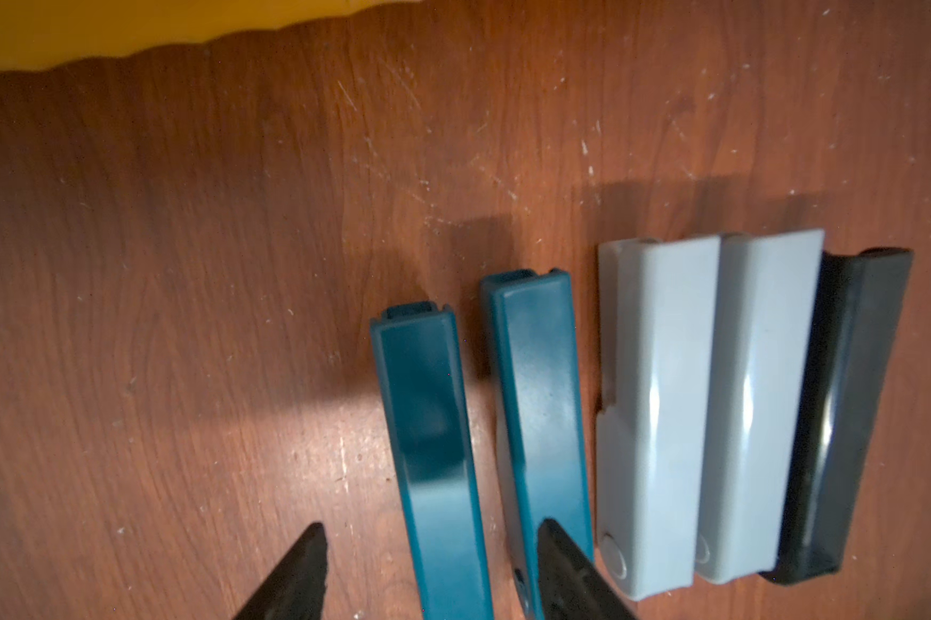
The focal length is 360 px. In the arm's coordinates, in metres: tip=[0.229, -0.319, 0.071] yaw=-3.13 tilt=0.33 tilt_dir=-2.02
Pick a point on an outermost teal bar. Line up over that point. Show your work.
Outermost teal bar: at (424, 442)
Spot straight below the gripper: (427, 470)
Offset right in the image: about 0.000 m
Offset up in the image: about 0.009 m
Image right, in the arm's axes = (cos(yaw), sin(yaw)) = (cos(-3.13), sin(-3.13)) = (-1.000, -0.012)
Image up, in the arm's axes = (-sin(yaw), cos(yaw)) = (0.012, -1.000)
Move = offset right * image right + offset up * image up = 0.000 * (-1.000, -0.012) + 0.009 * (0.012, -1.000) = (0.000, -0.009) m
Target = tip + move = (0.229, -0.319) + (0.000, -0.009) = (0.229, -0.328) m
Length of the move = sqrt(0.000^2 + (-0.009)^2) = 0.009 m
Lined up already (within 0.02 m)? 0.009 < 0.02, so yes
